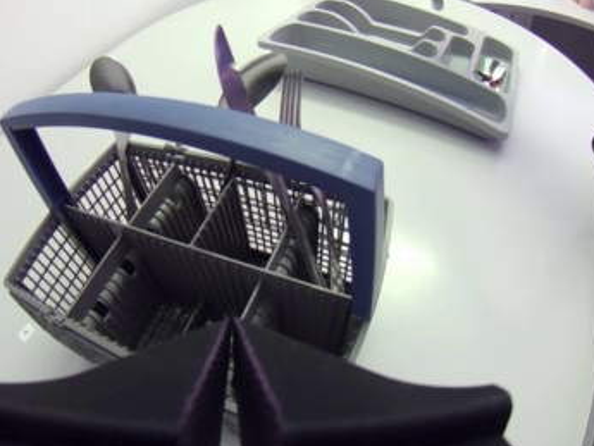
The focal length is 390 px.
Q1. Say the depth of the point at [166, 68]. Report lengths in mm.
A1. About 596 millimetres.

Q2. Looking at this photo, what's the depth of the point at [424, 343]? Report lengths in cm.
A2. About 29.9 centimetres.

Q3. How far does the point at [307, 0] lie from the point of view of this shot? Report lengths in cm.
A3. About 75.8 centimetres.

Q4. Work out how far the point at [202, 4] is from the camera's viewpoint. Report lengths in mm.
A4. About 791 millimetres.

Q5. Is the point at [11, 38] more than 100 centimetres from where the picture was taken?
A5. No.

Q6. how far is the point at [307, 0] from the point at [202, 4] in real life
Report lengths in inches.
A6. About 9.7 inches.

